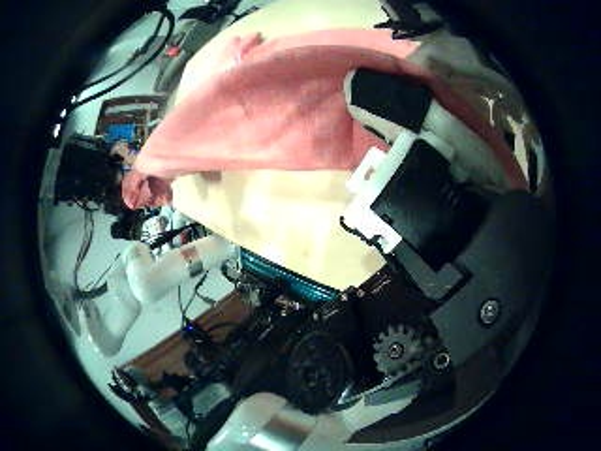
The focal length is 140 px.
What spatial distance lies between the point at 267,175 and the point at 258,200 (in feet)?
0.176

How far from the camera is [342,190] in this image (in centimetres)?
19.2

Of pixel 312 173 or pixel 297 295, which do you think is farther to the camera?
pixel 297 295

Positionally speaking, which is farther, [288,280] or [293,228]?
[288,280]

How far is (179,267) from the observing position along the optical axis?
0.900ft

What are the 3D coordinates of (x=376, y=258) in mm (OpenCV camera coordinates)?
(122, 55, 190)

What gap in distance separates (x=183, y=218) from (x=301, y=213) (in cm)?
134.4

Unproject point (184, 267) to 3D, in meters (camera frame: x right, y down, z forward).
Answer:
(-0.275, 0.115, 0.286)

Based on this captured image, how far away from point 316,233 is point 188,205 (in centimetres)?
49.0

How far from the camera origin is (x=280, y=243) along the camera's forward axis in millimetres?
272

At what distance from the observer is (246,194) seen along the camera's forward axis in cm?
28.3

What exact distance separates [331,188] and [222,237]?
14.06 inches

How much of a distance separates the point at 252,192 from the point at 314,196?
0.431ft

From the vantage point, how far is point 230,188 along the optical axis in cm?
30.5

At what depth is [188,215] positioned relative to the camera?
0.470 meters

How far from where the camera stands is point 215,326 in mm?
502

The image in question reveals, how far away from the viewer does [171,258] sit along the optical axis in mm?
272

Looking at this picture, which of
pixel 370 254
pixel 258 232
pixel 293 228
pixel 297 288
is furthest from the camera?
pixel 297 288

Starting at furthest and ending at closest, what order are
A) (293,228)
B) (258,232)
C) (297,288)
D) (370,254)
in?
(297,288) → (258,232) → (293,228) → (370,254)

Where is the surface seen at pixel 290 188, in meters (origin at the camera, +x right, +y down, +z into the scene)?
(-0.009, -0.054, 0.231)

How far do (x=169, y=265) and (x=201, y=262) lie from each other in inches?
3.40

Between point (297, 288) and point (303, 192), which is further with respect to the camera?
point (297, 288)

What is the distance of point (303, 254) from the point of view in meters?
0.253
